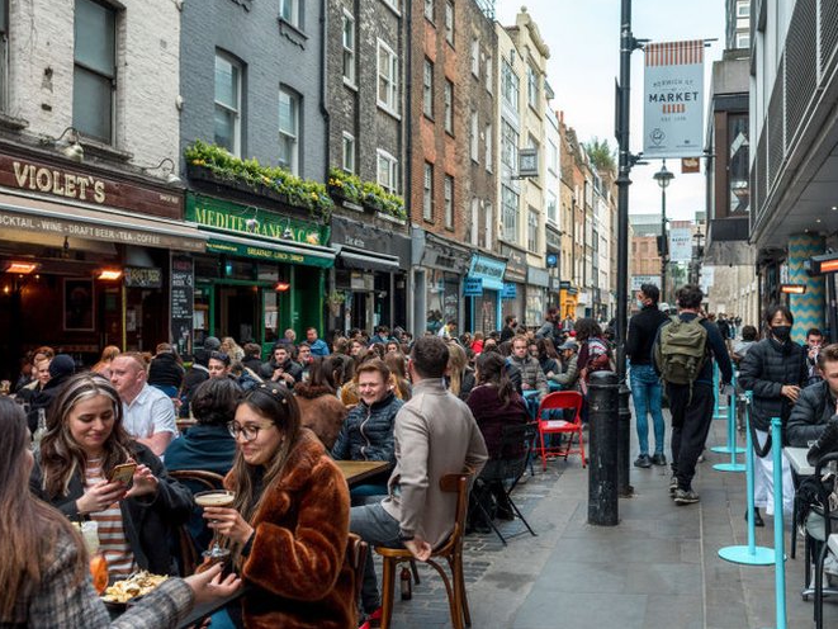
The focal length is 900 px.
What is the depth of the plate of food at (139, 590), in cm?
317.2
